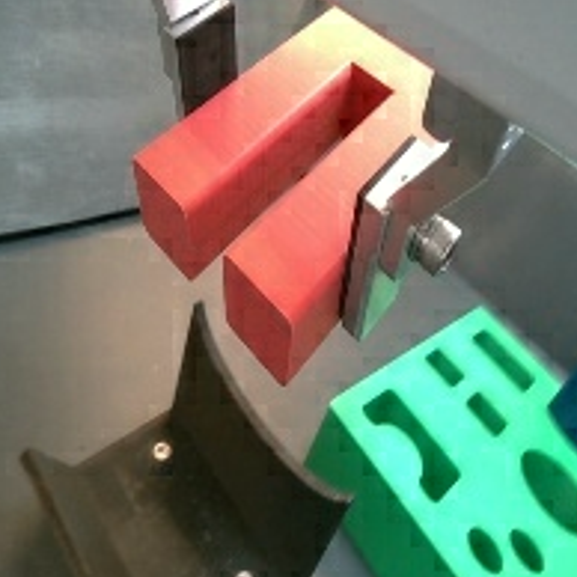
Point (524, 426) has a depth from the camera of 35.8 centimetres.
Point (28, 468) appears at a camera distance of 21.2 centimetres.
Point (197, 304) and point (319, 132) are 13.3 centimetres apart.
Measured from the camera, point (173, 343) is 34.9 centimetres away.
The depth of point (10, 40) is 36.4 centimetres.
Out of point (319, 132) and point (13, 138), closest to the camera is point (319, 132).
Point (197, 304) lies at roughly 27.0 centimetres from the camera.
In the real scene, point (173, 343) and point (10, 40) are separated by 22.9 centimetres, point to point.
